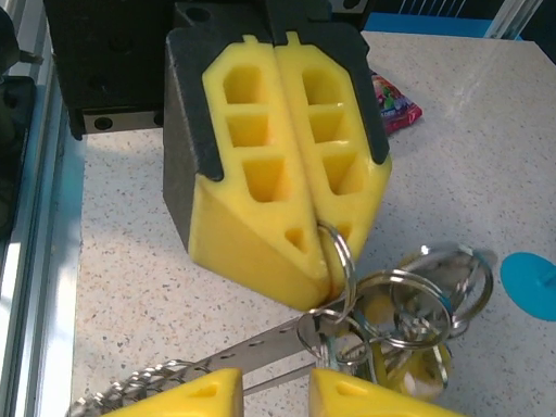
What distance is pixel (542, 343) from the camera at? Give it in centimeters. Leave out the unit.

37.6

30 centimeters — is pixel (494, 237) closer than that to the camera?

no

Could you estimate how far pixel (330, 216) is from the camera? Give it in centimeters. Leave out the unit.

10.0

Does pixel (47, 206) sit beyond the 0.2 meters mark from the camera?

yes

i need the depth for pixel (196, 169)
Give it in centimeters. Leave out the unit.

9.1

